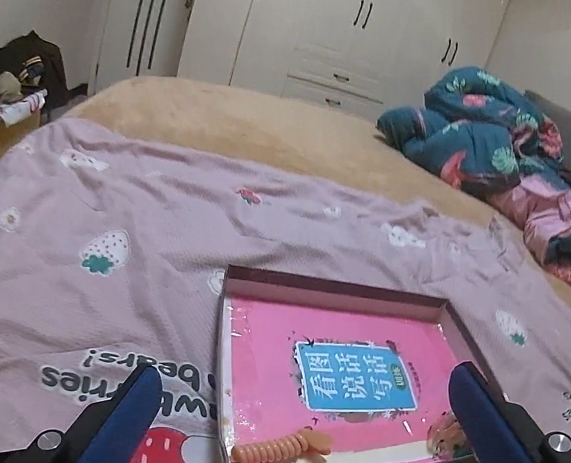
Q1. i need the depth for the spot at (275, 172)
I need it in cm.
A1. about 70.1 cm

Q2. Report the depth value at the spot at (318, 265). I need it in cm.
A2. about 46.5 cm

Q3. Camera-to-spot at (448, 203) range (cm)?
A3. about 96.8 cm

Q4. Which is at less depth: the spot at (18, 297) or the spot at (460, 84)?
A4. the spot at (18, 297)

Q5. Which is the more distant of the spot at (355, 3) and the spot at (135, 88)?
A5. the spot at (355, 3)

Q6. From the spot at (135, 88), how far is the spot at (275, 172) (cm)?
A6. about 80.9 cm

